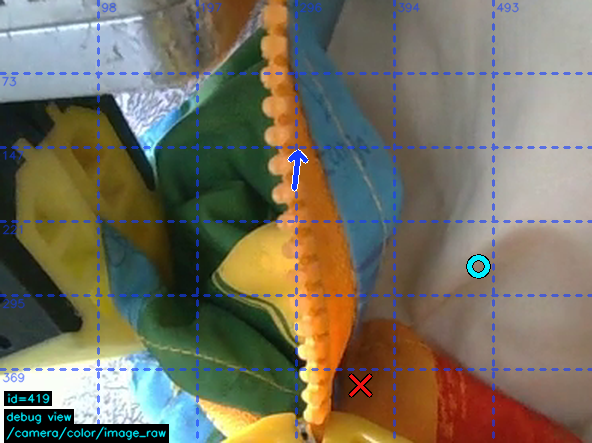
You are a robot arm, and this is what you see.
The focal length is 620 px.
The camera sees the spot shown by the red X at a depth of 4.4 inches.
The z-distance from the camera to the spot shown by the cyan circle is 4.8 inches.
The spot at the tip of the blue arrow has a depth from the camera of 3.4 inches.
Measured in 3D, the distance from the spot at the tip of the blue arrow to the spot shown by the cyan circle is 2.1 inches.
